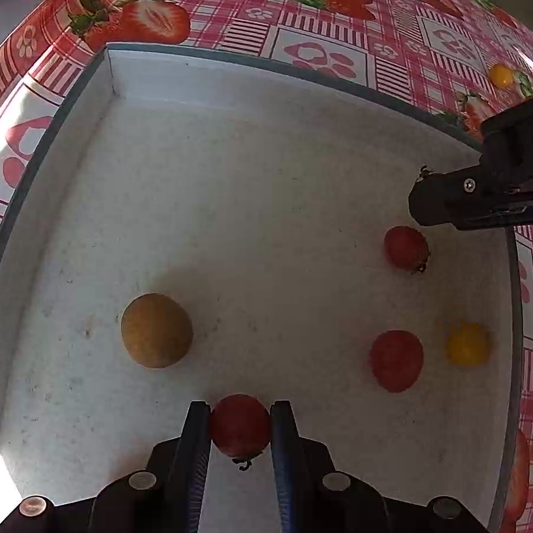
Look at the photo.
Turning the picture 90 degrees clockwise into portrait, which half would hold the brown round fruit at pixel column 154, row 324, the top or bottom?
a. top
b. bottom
a
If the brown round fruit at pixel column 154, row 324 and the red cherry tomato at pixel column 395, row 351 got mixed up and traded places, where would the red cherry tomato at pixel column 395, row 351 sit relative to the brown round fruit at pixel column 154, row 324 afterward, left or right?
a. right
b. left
b
